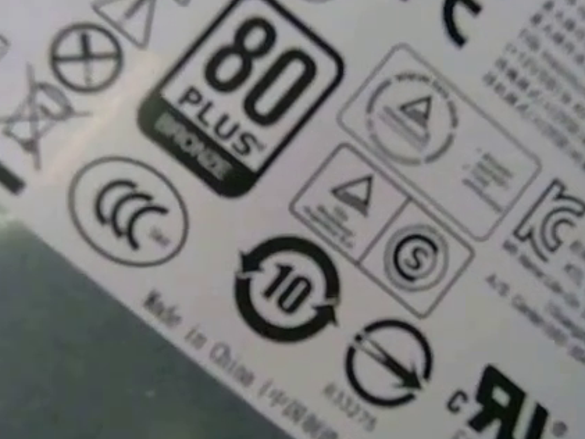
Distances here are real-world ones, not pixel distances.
[INFO] distance from the spot at (517, 378) to the spot at (11, 170): 4 centimetres.
[INFO] distance from camera to the spot at (320, 18): 4 centimetres.
[INFO] dist the spot at (380, 241) to the spot at (313, 389): 1 centimetre.
[INFO] the spot at (313, 389) distance from viewpoint: 4 centimetres.
[INFO] d(the spot at (320, 18), the spot at (553, 363)): 3 centimetres.
